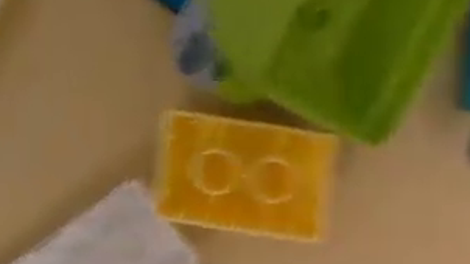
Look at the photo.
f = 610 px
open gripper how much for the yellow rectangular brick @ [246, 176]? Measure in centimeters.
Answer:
3.3 cm.
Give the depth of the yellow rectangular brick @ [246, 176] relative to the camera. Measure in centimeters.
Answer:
17.7 cm.
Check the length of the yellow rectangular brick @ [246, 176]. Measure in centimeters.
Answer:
5.0 cm.
